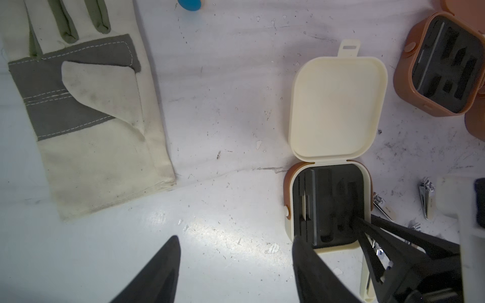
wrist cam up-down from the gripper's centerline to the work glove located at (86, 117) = up: 32 millimeters
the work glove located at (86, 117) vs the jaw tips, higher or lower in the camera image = higher
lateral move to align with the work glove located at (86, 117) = left: 168 millimeters
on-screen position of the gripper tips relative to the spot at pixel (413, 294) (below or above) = above
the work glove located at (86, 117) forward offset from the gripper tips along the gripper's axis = 120 millimeters
